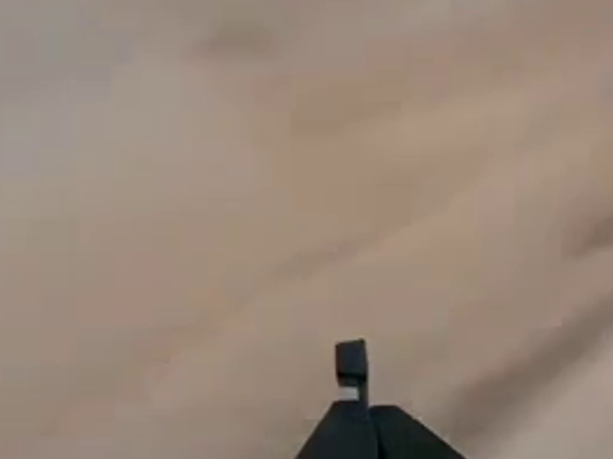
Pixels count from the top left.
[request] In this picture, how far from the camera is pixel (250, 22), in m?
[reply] Maybe 0.18 metres.
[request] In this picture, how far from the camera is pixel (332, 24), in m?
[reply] Maybe 0.19 metres.
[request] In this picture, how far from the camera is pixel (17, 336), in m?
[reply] Maybe 0.11 metres.
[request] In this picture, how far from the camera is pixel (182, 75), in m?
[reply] Maybe 0.16 metres.
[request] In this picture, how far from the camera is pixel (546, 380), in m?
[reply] Maybe 0.15 metres.
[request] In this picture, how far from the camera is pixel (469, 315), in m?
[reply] Maybe 0.15 metres.
